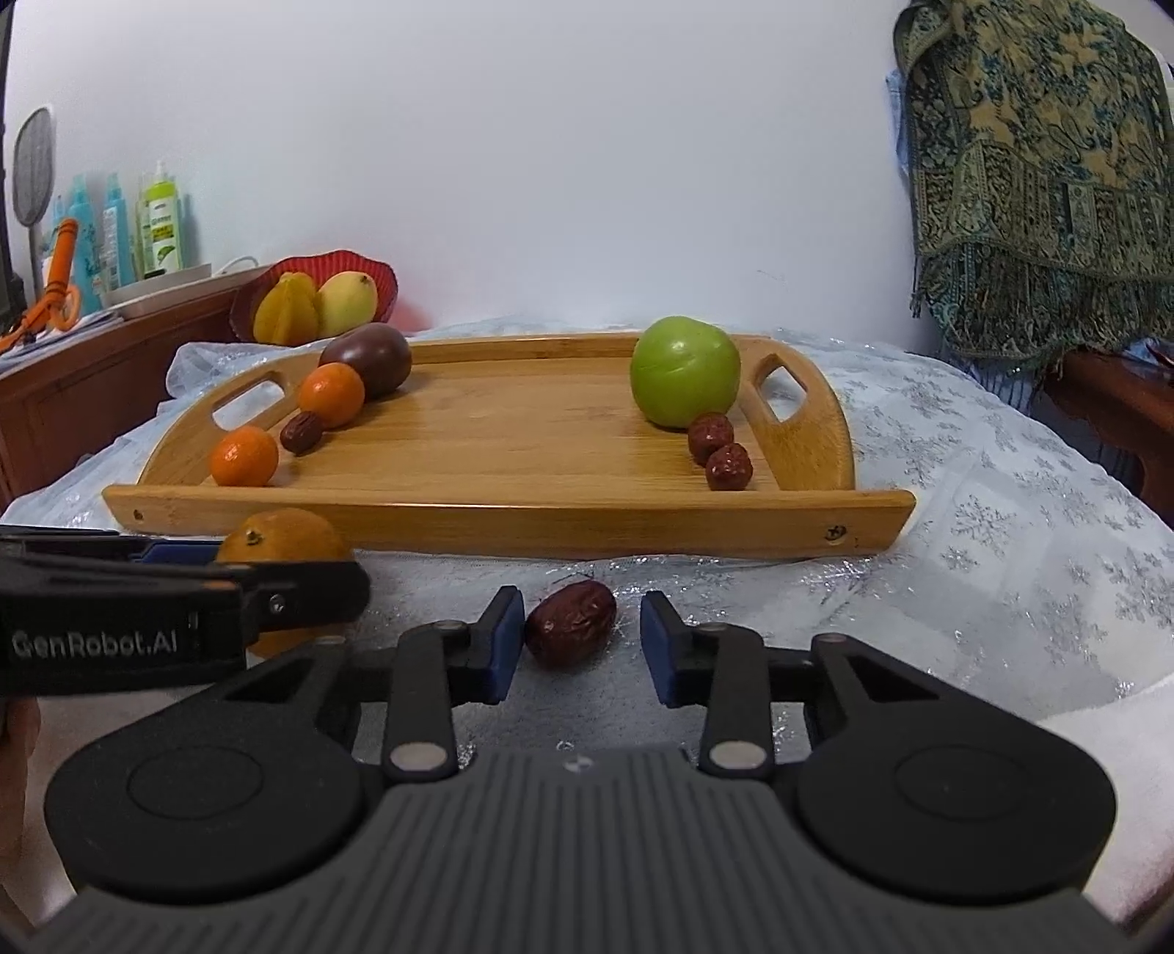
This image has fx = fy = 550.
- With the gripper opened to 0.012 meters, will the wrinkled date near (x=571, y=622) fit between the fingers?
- Nope
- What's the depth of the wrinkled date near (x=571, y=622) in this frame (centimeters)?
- 15.8 centimeters, roughly.
